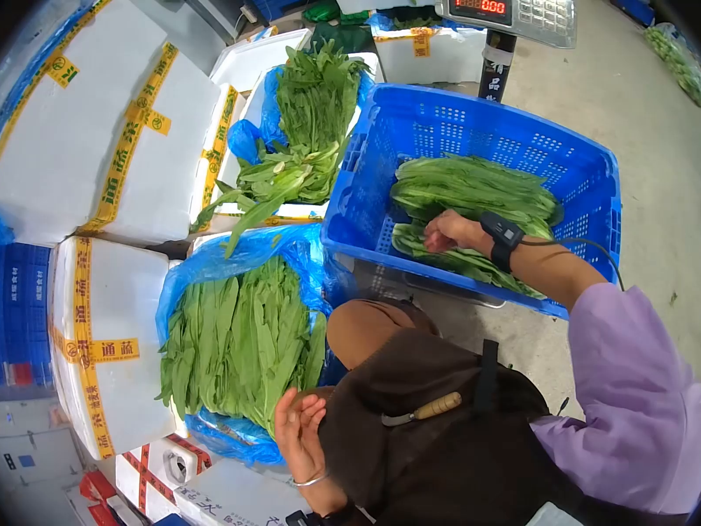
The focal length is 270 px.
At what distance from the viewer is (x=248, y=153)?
814 millimetres

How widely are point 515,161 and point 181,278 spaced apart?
3.027 feet

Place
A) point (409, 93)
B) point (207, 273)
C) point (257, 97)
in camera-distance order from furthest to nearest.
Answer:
point (257, 97), point (207, 273), point (409, 93)

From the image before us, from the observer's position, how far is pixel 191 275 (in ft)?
1.915

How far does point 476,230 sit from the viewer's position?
0.412 metres

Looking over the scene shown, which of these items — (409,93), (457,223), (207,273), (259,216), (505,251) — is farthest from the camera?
(259,216)

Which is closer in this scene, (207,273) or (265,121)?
(207,273)

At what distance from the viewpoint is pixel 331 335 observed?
43.6 centimetres

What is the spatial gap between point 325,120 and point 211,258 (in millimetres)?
517

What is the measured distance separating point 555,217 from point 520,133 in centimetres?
26.6

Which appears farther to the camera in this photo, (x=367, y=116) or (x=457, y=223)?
(x=367, y=116)

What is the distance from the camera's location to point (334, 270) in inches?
23.90

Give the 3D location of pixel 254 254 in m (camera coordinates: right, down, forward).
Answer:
(-0.238, -0.022, 0.646)

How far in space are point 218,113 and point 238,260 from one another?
1.918 ft

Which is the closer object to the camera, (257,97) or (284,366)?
(284,366)

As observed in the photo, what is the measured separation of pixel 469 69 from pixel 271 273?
110.0cm

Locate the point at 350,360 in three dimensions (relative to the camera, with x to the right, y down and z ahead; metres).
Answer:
(-0.001, 0.157, 0.417)

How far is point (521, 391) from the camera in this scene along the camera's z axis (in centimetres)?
35.2

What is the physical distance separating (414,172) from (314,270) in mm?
383

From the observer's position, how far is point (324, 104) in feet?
2.308

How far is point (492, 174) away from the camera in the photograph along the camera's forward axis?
2.032 ft

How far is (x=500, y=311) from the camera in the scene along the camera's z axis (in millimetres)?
765

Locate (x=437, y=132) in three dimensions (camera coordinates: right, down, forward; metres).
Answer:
(0.222, -0.339, 0.615)
